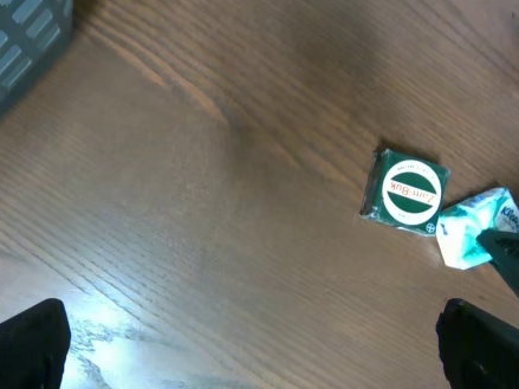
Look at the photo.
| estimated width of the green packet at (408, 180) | 64 mm. |
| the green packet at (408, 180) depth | 332 mm. |
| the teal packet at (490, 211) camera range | 337 mm. |
